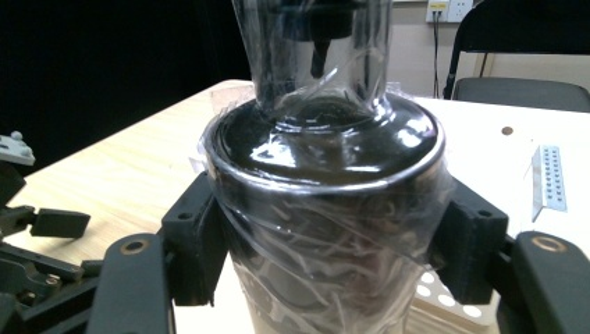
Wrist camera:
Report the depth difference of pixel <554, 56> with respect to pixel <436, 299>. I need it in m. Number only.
1.05
